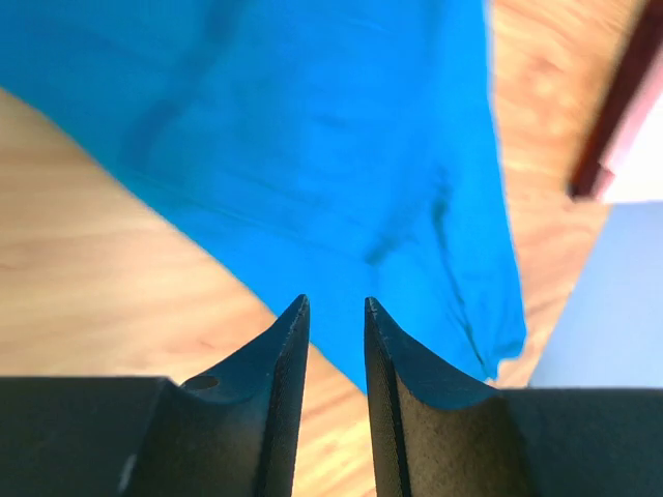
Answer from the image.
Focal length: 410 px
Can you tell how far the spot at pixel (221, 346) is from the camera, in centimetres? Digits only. 23.9
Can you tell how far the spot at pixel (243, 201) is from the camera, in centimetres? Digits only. 20.0
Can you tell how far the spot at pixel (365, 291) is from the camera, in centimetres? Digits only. 30.0
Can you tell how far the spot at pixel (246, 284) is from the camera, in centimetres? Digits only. 22.9
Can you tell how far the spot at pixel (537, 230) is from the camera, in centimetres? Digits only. 46.2
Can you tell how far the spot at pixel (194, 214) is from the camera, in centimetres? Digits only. 19.0
